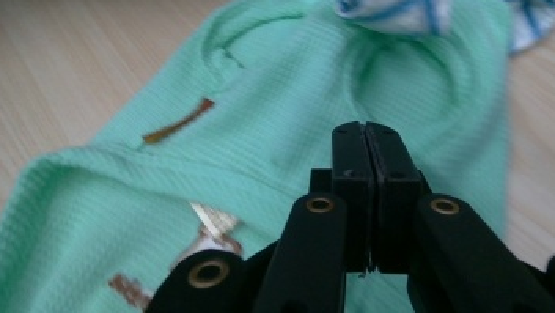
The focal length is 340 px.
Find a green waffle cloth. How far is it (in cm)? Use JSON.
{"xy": [299, 73], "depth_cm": 11.7}
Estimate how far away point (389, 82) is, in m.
0.14
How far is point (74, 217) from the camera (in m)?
0.12
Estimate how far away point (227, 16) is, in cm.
17.5
